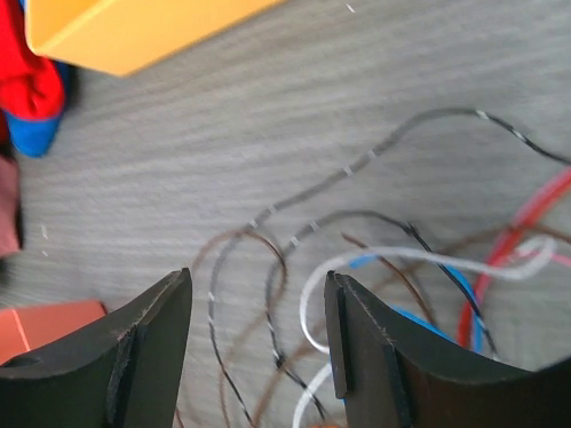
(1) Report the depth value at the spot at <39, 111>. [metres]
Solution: 0.313 metres.
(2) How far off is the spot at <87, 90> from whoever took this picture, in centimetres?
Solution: About 32.3 centimetres from the camera.
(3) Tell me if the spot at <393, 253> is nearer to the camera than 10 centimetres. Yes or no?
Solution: no
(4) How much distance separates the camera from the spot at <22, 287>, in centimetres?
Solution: Its depth is about 37.8 centimetres.
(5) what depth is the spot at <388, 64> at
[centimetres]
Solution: It's 18.9 centimetres away.
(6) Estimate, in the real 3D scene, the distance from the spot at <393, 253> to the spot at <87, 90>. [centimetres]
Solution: Straight line: 25.7 centimetres.
